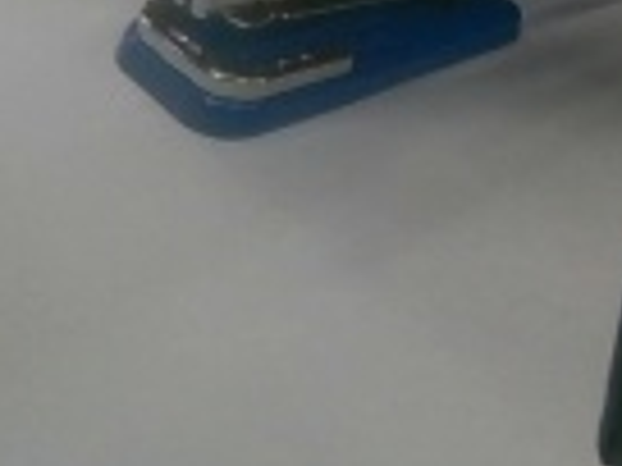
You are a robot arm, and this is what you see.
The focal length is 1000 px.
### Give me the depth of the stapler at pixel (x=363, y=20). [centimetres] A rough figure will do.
Close to 31 centimeters.

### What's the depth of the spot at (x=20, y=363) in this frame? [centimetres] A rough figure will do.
Around 20 centimeters.

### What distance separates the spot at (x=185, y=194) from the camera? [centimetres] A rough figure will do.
Roughly 26 centimeters from the viewpoint.

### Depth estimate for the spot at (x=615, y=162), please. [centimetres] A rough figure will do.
The camera is 31 centimeters from the spot at (x=615, y=162).

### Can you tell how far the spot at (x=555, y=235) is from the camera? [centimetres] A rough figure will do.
28 centimeters or so.

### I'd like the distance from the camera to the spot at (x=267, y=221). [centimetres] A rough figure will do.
Roughly 26 centimeters from the viewpoint.

